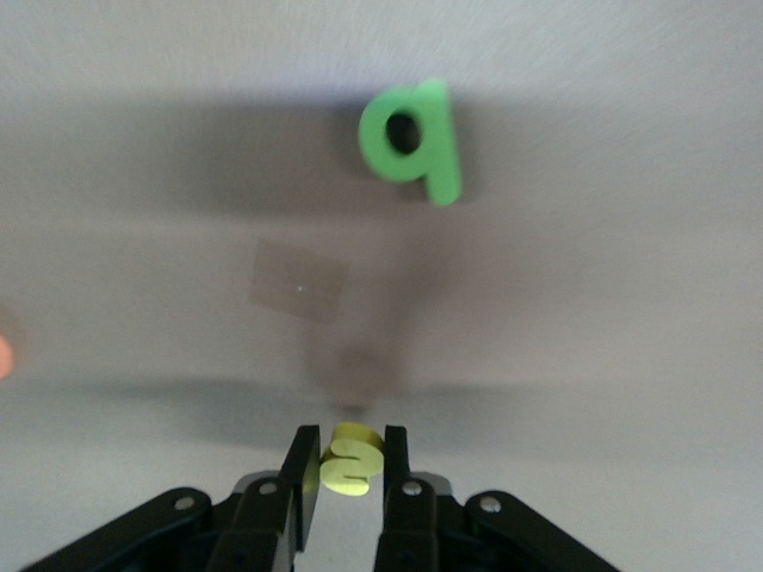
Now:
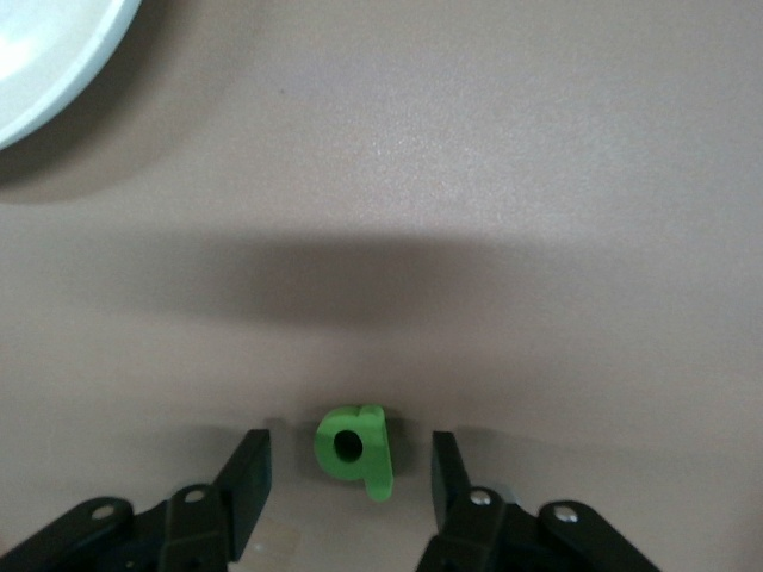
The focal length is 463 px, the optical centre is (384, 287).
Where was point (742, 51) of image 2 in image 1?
out of view
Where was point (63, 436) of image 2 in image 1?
[42, 174]
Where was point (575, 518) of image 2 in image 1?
on the gripper
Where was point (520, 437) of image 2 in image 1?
[619, 111]
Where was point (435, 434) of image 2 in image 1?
on the gripper
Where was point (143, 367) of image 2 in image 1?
[121, 63]
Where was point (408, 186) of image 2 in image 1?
out of view
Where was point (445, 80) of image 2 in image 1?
out of view
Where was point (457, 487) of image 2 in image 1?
on the gripper
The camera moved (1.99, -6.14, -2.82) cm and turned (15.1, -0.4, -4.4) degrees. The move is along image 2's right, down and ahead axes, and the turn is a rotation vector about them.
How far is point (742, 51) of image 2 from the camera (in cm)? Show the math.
Same point in image 1: out of view, so can't triangulate
Depth ≈ 13.9 cm
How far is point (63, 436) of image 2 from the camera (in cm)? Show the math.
Same point in image 1: (42, 174)
Lens distortion: small
With the camera's turn undone = (42, 174) rotated by (-15.1, 0.4, 4.4) degrees = (63, 274)
Shift in y = 274 - 436 = -162 px
Pixels from centre = 274 - 287 = -13 px
Depth = (focal length × move down - pixels from centre × move ahead) / shift = (463 × (-6.14) - (-13) × (-2.82)) / (-162) = (-2842.82 - 36.66) / (-162) = -2879.48 / (-162) = 17.8 cm
